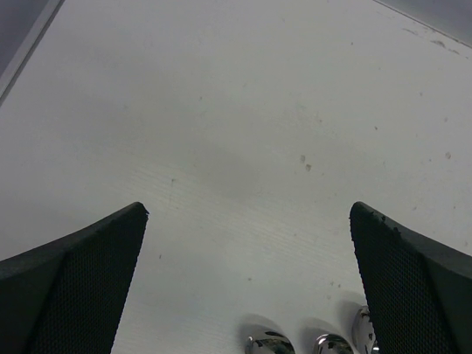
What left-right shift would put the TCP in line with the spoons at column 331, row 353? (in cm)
right 7.2
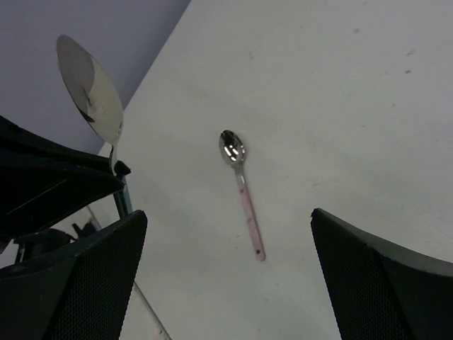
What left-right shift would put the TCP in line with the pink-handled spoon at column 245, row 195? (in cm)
right 2.2
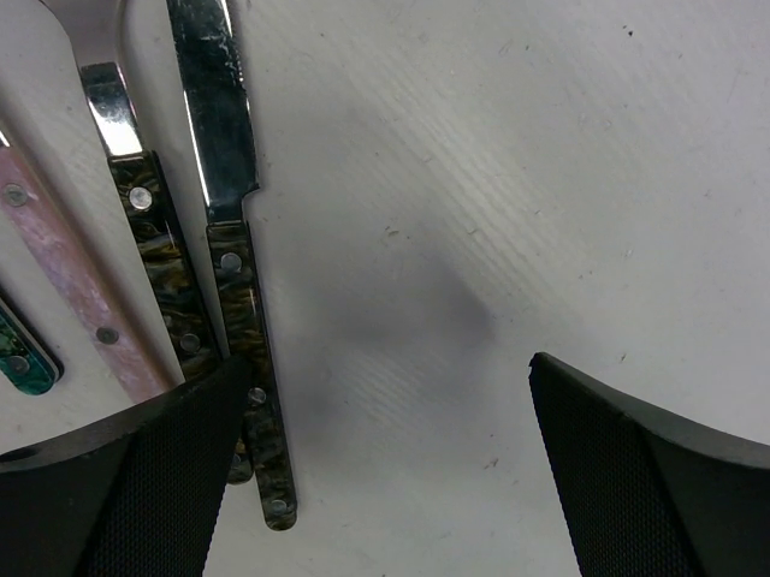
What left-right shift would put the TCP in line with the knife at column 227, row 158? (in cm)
left 4.7
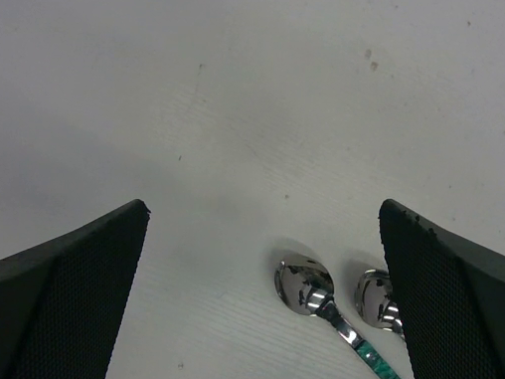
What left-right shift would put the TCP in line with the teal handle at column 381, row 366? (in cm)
right 9.0
